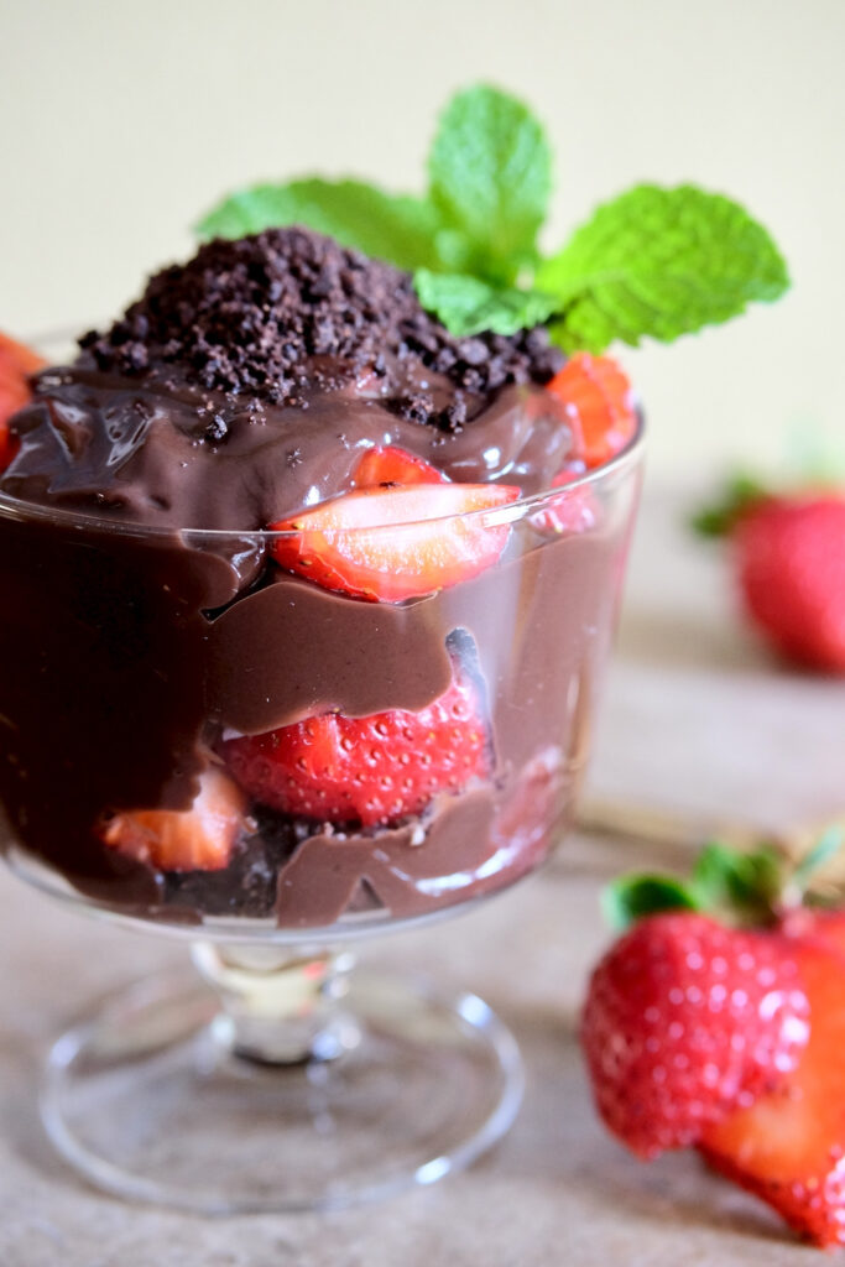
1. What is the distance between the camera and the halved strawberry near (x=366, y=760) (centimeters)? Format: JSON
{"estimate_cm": 25.9}
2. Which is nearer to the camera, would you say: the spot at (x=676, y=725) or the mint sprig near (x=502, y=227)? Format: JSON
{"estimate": "mint sprig near (x=502, y=227)"}
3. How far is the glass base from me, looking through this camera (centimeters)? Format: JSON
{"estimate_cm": 31.7}
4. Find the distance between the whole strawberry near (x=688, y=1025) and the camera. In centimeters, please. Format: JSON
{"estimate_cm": 28.5}
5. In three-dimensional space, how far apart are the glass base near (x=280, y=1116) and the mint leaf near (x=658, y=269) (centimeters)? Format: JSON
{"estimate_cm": 13.0}
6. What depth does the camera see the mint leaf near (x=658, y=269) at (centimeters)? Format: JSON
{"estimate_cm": 29.3}
